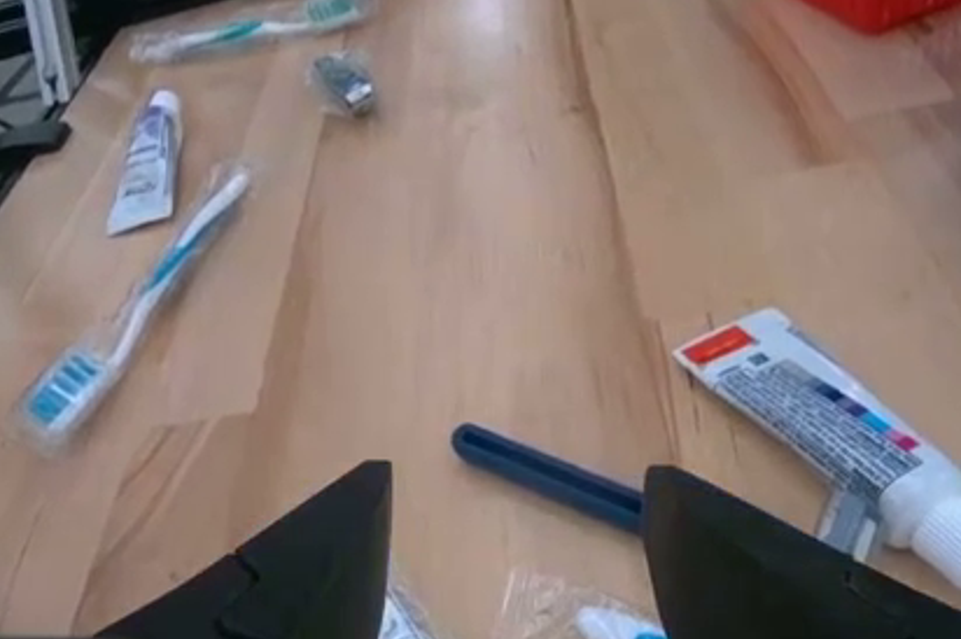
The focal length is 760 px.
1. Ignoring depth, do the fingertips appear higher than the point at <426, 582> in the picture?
Yes.
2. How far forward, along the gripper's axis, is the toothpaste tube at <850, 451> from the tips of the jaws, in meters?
0.071 m.
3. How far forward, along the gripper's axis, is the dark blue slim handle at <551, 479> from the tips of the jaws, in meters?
0.094 m.
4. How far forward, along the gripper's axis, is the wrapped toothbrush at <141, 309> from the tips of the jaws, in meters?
0.207 m.
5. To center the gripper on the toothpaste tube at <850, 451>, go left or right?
Right.
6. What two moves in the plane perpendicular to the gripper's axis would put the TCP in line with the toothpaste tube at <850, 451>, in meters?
0.085 m right and 0.030 m down.
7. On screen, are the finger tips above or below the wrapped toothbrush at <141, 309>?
Below.
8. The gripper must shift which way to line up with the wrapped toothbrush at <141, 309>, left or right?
Left.
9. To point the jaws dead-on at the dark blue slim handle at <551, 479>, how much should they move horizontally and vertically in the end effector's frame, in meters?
0.015 m right and 0.050 m down.
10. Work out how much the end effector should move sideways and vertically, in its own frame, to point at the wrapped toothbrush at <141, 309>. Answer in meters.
0.144 m left and 0.034 m down.
